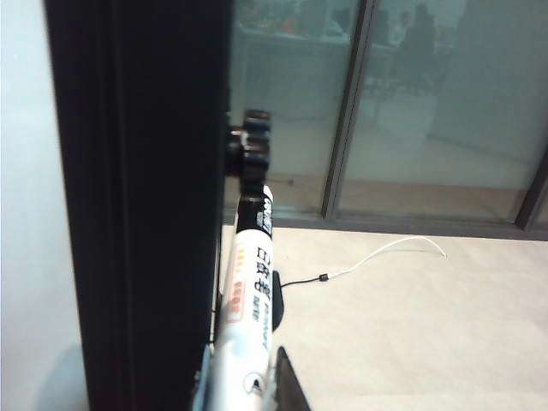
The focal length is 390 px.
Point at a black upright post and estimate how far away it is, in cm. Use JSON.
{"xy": [146, 215], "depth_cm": 8.4}
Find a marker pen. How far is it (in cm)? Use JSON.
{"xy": [253, 283], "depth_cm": 12.0}
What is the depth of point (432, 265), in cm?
160.6
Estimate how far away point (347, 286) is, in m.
1.44
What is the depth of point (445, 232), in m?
1.80
